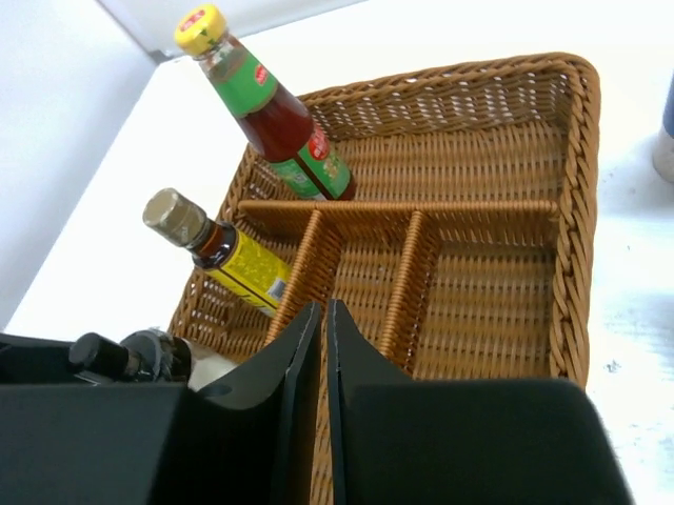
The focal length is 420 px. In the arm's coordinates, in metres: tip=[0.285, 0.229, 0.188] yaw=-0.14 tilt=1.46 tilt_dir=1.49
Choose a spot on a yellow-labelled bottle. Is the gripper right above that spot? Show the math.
Yellow-labelled bottle: at (228, 255)
Going straight down, the gripper lands at: (447, 405)
Gap right in the picture: about -0.104 m
Gap up in the picture: about 0.086 m
Picture right, in the arm's axes = (cos(yaw), sin(yaw)) = (cos(-0.14), sin(-0.14)) = (0.990, -0.140)
Picture up, in the arm's axes = (-sin(yaw), cos(yaw)) = (0.140, 0.990)
Move = gap right * picture right + gap up * picture up = -0.104 * (0.990, -0.140) + 0.086 * (0.140, 0.990) = (-0.091, 0.100) m
Goal = tip + move = (0.285, 0.229) + (-0.091, 0.100) = (0.194, 0.329) m
Length of the move = sqrt((-0.091)^2 + 0.100^2) = 0.135 m
Lined up (within 0.02 m)? 0.135 >= 0.02, so no
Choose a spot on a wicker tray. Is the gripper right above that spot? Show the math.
Wicker tray: at (457, 258)
Going straight down, the gripper lands at: (447, 405)
Gap right in the picture: about 0.026 m
Gap up in the picture: about 0.102 m
Picture right, in the arm's axes = (cos(yaw), sin(yaw)) = (cos(-0.14), sin(-0.14)) = (0.990, -0.140)
Picture up, in the arm's axes = (-sin(yaw), cos(yaw)) = (0.140, 0.990)
Move = gap right * picture right + gap up * picture up = 0.026 * (0.990, -0.140) + 0.102 * (0.140, 0.990) = (0.040, 0.097) m
Goal = tip + move = (0.285, 0.229) + (0.040, 0.097) = (0.325, 0.326) m
Length of the move = sqrt(0.040^2 + 0.097^2) = 0.105 m
Lined up (within 0.02 m)? 0.105 >= 0.02, so no
